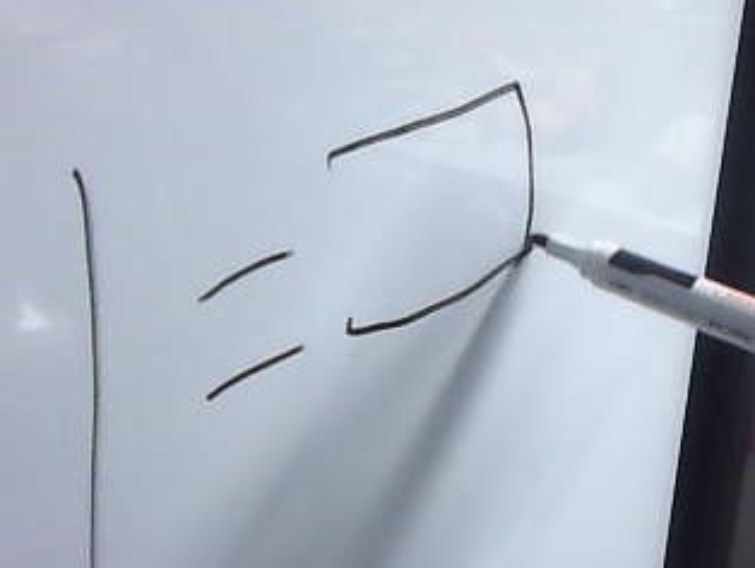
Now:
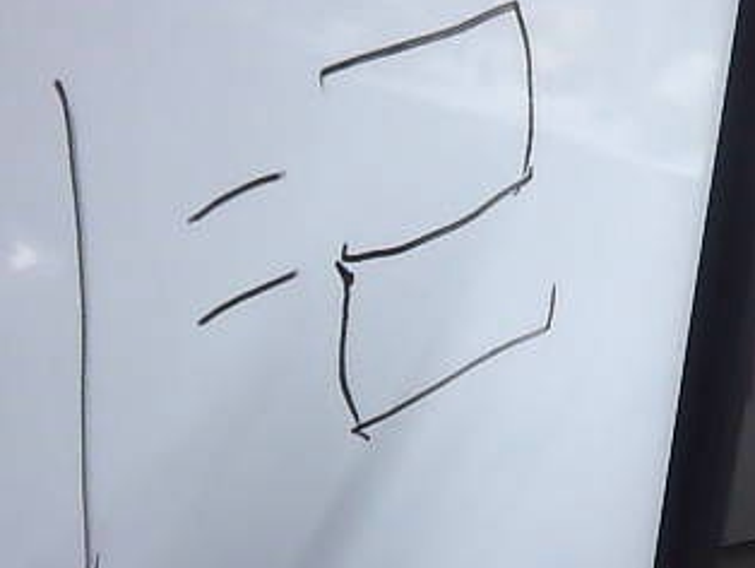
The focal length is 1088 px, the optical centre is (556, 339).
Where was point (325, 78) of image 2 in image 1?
[333, 159]
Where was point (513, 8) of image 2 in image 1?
[514, 88]
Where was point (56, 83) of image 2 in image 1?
[74, 172]
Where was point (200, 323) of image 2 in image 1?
[207, 399]
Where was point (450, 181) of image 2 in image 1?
[453, 254]
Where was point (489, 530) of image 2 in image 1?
out of view
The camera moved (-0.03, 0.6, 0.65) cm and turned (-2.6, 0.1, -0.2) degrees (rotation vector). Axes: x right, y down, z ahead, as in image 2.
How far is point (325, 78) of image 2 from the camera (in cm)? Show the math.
Match in image 1: (333, 159)
Lens distortion: small
Corrected for the turn = (333, 159) rotated by (2.6, -0.1, 0.2) degrees = (330, 107)
Shift in y = 107 - 78 = 29 px
Pixels from centre = 107 - 339 = -232 px
Depth = (focal length × move down - pixels from centre × move ahead) / shift = (1088 × 0.6 - (-232) × 0.65) / 29 = (652.8 - (-150.8)) / 29 = 803.6 / 29 = 27.7 cm
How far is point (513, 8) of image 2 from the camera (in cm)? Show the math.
Match in image 1: (514, 88)
Lens distortion: small
Corrected for the turn = (514, 88) rotated by (2.6, -0.1, 0.2) degrees = (513, 35)
Shift in y = 35 - 8 = 27 px
Pixels from centre = 35 - 339 = -304 px
Depth = (focal length × move down - pixels from centre × move ahead) / shift = (1088 × 0.6 - (-304) × 0.65) / 27 = (652.8 - (-197.6)) / 27 = 850.4 / 27 = 31.5 cm
